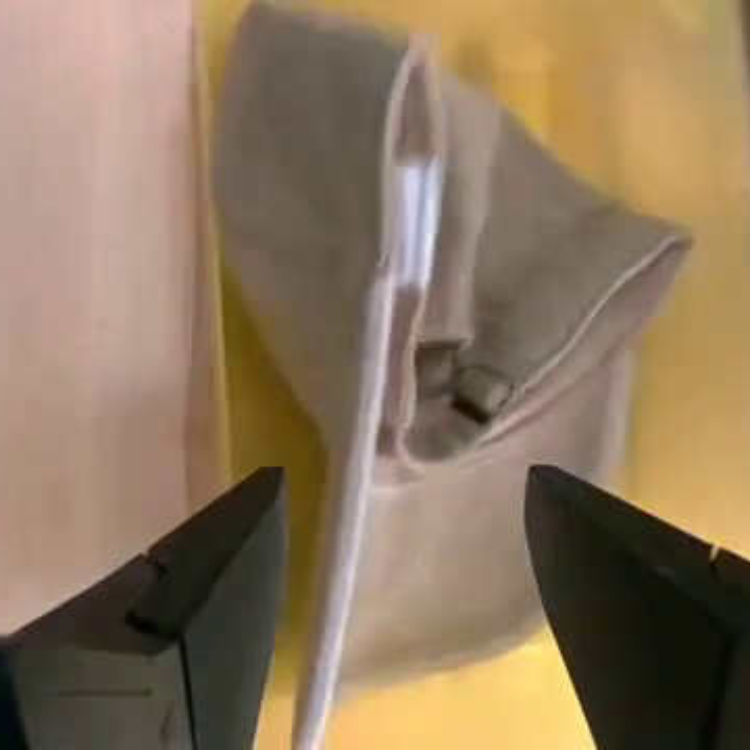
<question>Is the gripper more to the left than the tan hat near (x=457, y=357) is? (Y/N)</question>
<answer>Y</answer>
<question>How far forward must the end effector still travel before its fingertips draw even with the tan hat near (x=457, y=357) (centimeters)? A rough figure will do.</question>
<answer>approx. 13 cm</answer>
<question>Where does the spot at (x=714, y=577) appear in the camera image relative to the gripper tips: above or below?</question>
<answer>below</answer>
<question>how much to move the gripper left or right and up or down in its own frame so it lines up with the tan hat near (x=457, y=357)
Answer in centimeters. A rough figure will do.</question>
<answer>3 cm to the right, 2 cm down</answer>
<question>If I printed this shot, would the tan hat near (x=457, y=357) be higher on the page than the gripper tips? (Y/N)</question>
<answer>Y</answer>
